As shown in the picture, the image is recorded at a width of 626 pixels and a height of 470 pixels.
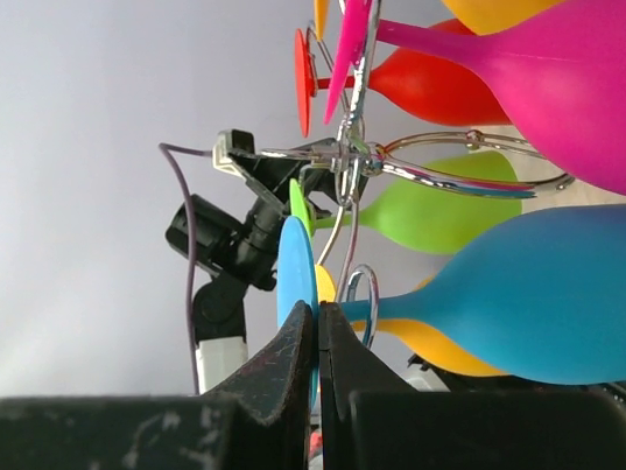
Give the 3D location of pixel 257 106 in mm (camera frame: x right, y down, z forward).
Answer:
(-91, -210, 760)

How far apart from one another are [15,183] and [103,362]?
1.082ft

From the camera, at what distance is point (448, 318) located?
0.571 feet

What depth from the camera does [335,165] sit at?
25.9 centimetres

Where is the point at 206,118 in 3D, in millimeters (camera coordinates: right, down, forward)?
(-171, -189, 753)

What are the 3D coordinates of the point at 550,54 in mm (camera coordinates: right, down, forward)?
(84, -64, 158)

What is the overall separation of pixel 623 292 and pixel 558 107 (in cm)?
7.3

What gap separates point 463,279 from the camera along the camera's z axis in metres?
0.180

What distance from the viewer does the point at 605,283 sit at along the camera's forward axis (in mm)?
165

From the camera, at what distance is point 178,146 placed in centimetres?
75.6

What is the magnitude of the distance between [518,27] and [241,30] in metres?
0.643

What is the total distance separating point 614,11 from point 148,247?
74.4cm

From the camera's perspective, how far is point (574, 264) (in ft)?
0.554

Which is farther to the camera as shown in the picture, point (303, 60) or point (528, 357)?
point (303, 60)

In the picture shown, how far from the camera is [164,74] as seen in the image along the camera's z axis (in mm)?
731

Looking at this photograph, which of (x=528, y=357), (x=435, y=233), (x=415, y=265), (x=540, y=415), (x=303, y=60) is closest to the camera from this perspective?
(x=540, y=415)

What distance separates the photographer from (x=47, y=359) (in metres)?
0.797

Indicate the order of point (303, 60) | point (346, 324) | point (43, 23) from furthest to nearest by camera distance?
point (43, 23) > point (303, 60) > point (346, 324)

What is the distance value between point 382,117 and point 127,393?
0.669m

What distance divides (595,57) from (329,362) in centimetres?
13.8

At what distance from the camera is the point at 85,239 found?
766 millimetres

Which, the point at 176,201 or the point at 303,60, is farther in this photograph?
the point at 176,201

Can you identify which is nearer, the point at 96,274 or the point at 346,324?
the point at 346,324
